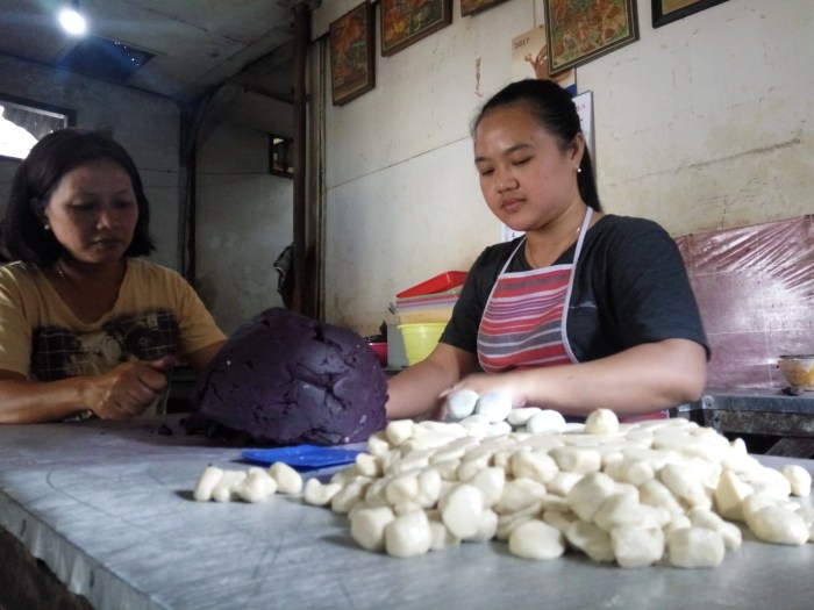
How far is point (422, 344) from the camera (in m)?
2.576
